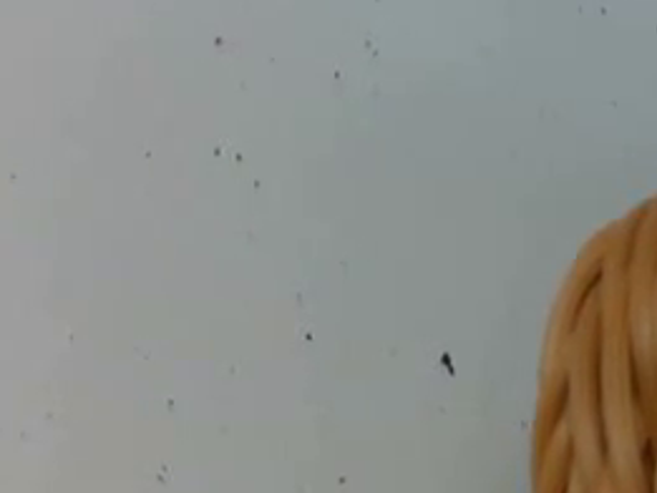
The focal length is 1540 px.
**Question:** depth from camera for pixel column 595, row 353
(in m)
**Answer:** The camera is 0.164 m from pixel column 595, row 353.

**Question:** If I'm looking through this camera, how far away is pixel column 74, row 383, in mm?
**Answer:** The depth is 222 mm.

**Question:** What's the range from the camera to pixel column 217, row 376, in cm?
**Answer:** Estimated at 23.7 cm.

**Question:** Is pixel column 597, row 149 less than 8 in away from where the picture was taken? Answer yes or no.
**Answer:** no

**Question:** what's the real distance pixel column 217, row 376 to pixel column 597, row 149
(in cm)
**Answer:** My estimate is 11.3 cm.

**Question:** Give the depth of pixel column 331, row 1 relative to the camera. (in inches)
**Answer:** Pixel column 331, row 1 sits about 11.2 in away.

